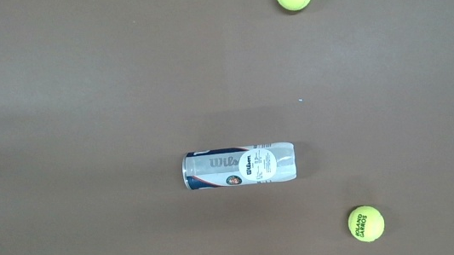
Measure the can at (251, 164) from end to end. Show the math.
Real size ≈ 21.4 cm
Opposite edges: (181, 172), (295, 160)
Apparent size = √((295 − 181)² + (172 − 160)²) = 115 px
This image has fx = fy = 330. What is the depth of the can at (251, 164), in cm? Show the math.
Distance = focal length × real size / apparent size = 330 × 21.4 / 115 = 61.4 cm
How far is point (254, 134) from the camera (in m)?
0.67
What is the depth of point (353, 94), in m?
0.65
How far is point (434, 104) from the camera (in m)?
0.64
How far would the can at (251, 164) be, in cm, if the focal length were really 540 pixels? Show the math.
Distance = focal length × real size / apparent size = 540 × 21.4 / 115 = 100.5 cm
